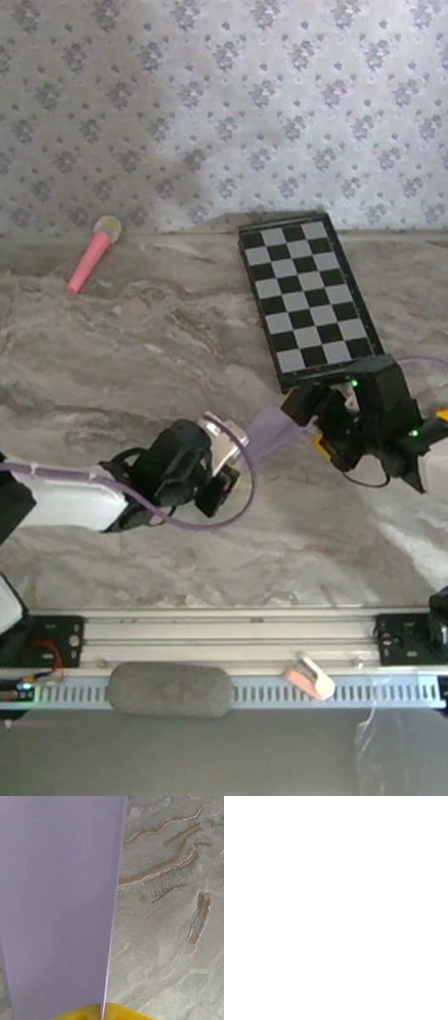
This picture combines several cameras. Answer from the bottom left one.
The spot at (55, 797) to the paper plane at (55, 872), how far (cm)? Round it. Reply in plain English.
The distance separating the spot at (55, 797) and the paper plane at (55, 872) is roughly 4 centimetres.
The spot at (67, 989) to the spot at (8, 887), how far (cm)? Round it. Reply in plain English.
The distance separating the spot at (67, 989) and the spot at (8, 887) is roughly 5 centimetres.
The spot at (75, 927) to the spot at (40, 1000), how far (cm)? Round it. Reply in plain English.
The distance separating the spot at (75, 927) and the spot at (40, 1000) is roughly 3 centimetres.
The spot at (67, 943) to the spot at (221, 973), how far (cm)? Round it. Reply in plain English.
The distance separating the spot at (67, 943) and the spot at (221, 973) is roughly 6 centimetres.
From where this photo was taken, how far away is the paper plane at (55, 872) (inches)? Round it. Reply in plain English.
The paper plane at (55, 872) appears at a camera distance of 5 inches.
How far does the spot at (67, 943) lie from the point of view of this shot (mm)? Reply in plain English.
The spot at (67, 943) lies at roughly 121 millimetres from the camera.
